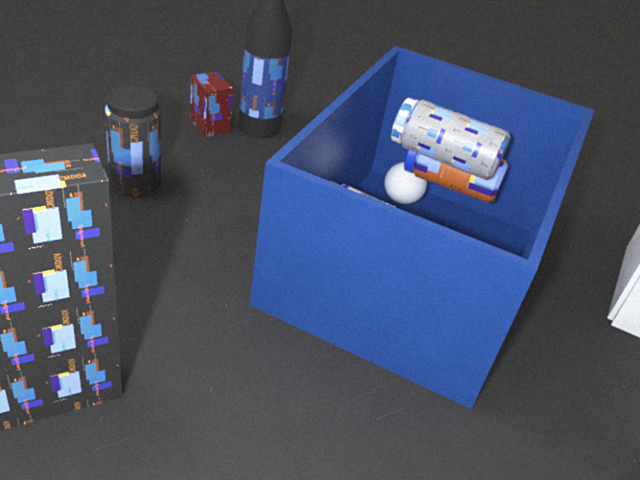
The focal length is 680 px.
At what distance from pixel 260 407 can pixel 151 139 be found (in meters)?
0.424

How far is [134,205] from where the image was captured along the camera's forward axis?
0.994 meters

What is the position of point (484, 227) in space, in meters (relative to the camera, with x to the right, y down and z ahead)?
(0.258, -0.020, 1.074)

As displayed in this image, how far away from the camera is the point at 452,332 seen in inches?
29.40

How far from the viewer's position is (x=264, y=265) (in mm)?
821

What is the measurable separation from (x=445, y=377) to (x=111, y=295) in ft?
1.278

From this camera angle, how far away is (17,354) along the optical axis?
628 mm

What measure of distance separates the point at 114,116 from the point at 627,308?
0.741 meters

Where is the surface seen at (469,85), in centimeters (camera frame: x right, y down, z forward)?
(21.9, -22.6, 99.9)

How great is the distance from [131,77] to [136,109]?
0.414 meters

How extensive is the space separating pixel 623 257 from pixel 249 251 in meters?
0.584

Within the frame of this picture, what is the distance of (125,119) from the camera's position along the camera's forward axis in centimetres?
92.2

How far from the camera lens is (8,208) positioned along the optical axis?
20.76 inches

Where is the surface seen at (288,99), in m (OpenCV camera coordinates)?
(-0.061, -0.273, 1.312)

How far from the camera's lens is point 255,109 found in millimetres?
1152

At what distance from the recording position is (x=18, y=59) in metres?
1.280

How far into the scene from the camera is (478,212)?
3.622ft
